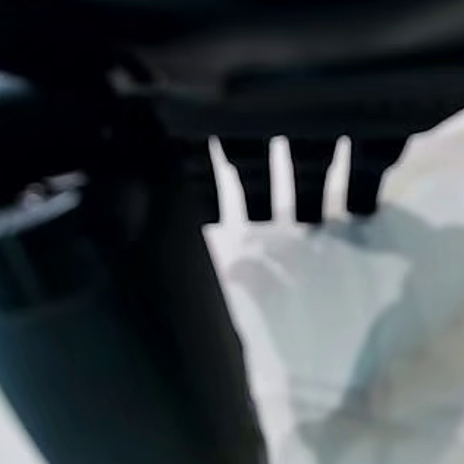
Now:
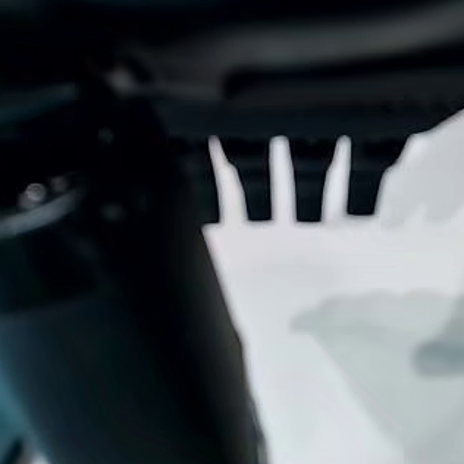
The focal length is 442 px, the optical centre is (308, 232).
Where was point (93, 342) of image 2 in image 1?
on the gripper
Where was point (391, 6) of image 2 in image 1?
on the gripper
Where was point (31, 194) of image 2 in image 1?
on the gripper
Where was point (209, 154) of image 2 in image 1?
on the gripper
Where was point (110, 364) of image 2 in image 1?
on the gripper
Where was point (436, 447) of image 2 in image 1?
out of view
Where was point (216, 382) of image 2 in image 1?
on the gripper
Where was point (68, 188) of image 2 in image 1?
on the gripper
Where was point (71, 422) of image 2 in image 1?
on the gripper
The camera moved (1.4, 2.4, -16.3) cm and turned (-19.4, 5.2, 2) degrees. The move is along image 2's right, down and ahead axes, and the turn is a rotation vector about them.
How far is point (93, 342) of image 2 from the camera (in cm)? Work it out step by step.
Same point in image 1: it moves with the camera, so can't triangulate
Estimated depth ≈ 5.9 cm
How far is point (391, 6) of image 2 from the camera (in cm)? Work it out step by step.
Same point in image 1: it moves with the camera, so can't triangulate
Estimated depth ≈ 4.9 cm
